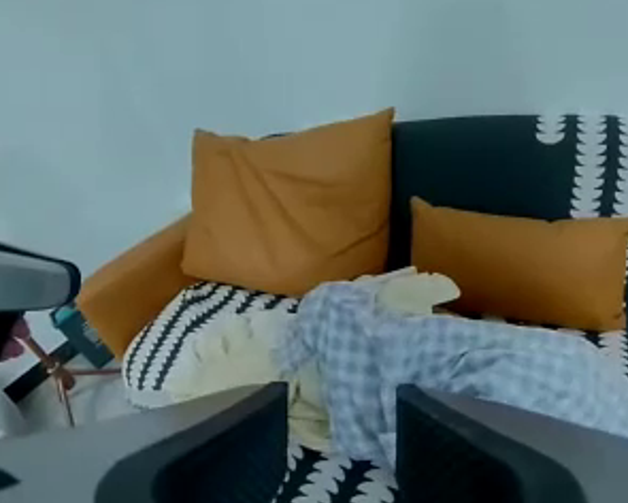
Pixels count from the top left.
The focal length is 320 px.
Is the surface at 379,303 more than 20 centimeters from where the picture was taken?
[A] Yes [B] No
A
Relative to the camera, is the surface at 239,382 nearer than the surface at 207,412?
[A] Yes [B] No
B
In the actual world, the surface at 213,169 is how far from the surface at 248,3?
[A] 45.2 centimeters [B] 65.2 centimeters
A
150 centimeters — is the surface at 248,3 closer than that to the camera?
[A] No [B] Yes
B
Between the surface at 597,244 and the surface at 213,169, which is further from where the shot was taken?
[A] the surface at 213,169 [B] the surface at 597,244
A
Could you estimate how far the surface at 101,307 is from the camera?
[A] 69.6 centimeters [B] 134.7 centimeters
A
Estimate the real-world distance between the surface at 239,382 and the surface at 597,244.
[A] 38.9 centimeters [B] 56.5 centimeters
B
